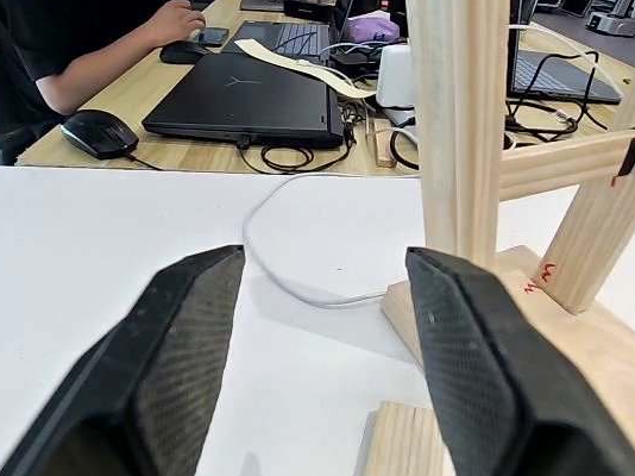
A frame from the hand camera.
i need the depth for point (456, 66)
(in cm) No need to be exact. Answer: Roughly 12 centimeters.
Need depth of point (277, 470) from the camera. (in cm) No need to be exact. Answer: Roughly 18 centimeters.
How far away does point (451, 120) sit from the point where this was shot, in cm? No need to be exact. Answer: Roughly 14 centimeters.
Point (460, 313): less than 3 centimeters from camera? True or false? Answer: False.
